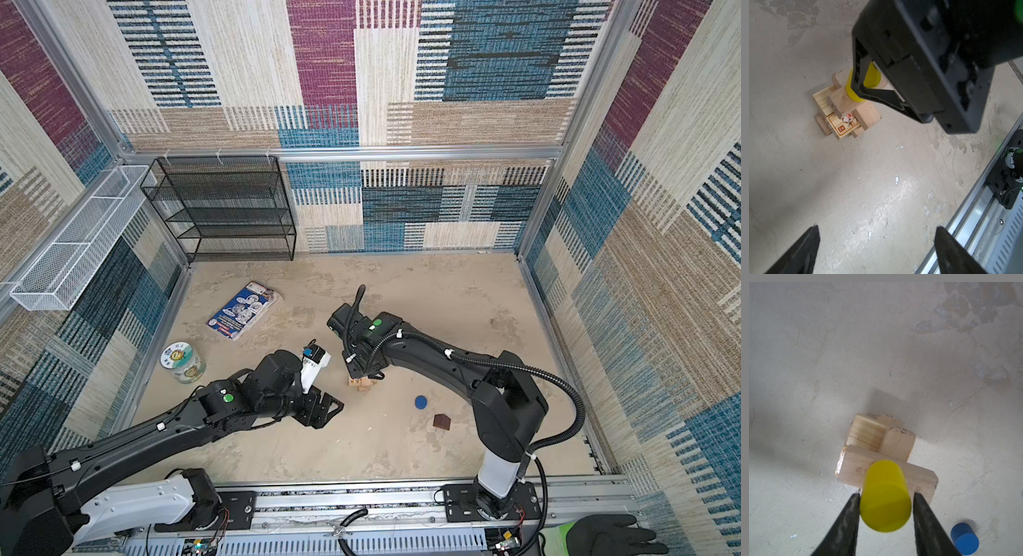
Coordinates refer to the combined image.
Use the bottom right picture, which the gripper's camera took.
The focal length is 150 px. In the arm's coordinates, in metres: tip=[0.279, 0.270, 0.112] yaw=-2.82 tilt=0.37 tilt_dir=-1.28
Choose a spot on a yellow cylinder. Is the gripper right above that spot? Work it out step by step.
Yellow cylinder: at (885, 495)
Where the gripper would land: (885, 505)
Offset right in the image ≈ -0.001 m
Offset up in the image ≈ 0.010 m
Image right, in the arm's axes = (cos(yaw), sin(yaw)) = (cos(-2.82), sin(-2.82)) = (-0.949, -0.316)
Image up, in the arm's axes = (-sin(yaw), cos(yaw)) = (0.316, -0.949)
Move = offset right * image right + offset up * image up = -0.001 * (-0.949, -0.316) + 0.010 * (0.316, -0.949) = (0.004, -0.009) m
New position = tip + move = (0.279, 0.270) + (0.004, -0.009) = (0.283, 0.261) m
Length of the move = sqrt(0.004^2 + (-0.009)^2) = 0.010 m
Lined up (within 0.02 m)? 0.010 < 0.02, so yes
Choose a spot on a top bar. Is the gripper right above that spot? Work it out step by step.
Top bar: at (924, 480)
Where the gripper would land: (885, 505)
Offset right in the image ≈ 0.029 m
Offset up in the image ≈ 0.002 m
Image right, in the arm's axes = (cos(yaw), sin(yaw)) = (cos(-2.82), sin(-2.82)) = (-0.949, -0.316)
Image up, in the arm's axes = (-sin(yaw), cos(yaw)) = (0.316, -0.949)
Move = offset right * image right + offset up * image up = 0.029 * (-0.949, -0.316) + 0.002 * (0.316, -0.949) = (-0.027, -0.011) m
New position = tip + move = (0.279, 0.270) + (-0.027, -0.011) = (0.252, 0.259) m
Length of the move = sqrt((-0.027)^2 + (-0.011)^2) = 0.029 m
Lined up (within 0.02 m)? 0.029 >= 0.02, so no
